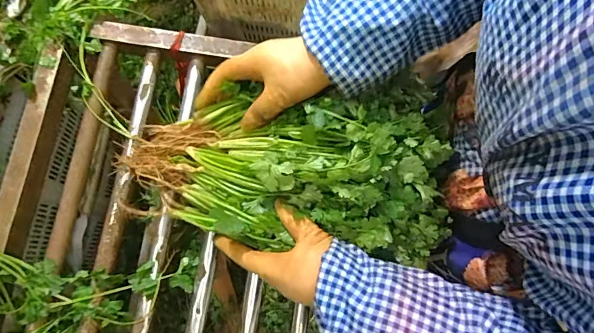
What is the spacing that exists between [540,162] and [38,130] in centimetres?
53.2

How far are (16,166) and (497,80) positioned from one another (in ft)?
1.696

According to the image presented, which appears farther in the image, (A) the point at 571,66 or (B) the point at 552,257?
(B) the point at 552,257

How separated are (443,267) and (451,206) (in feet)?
0.262

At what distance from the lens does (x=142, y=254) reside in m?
0.870

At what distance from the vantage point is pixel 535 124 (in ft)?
0.738

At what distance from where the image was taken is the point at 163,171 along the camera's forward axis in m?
0.451

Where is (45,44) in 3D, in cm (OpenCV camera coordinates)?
(-31.9, -15.5, 50.2)

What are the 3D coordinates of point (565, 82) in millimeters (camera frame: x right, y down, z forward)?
(137, -43, 202)

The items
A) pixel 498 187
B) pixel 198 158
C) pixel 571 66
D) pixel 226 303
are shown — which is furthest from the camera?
pixel 226 303

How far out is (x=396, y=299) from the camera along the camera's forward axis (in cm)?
33.5

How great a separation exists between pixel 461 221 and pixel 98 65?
0.487 m

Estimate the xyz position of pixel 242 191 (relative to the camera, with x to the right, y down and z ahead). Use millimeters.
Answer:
(-59, 27, 426)

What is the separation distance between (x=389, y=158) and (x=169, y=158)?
24.7 cm

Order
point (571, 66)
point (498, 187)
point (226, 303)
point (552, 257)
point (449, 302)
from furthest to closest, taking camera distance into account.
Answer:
point (226, 303) → point (449, 302) → point (498, 187) → point (552, 257) → point (571, 66)

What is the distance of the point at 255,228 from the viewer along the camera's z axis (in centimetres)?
41.0

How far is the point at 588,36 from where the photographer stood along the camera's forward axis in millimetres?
187

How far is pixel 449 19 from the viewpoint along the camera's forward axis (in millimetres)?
371

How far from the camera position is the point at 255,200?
41.0cm

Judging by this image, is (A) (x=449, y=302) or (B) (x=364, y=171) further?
(B) (x=364, y=171)

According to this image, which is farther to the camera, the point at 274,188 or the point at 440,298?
the point at 274,188

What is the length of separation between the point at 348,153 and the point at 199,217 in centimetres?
17.8

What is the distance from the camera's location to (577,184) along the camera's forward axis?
0.686 ft
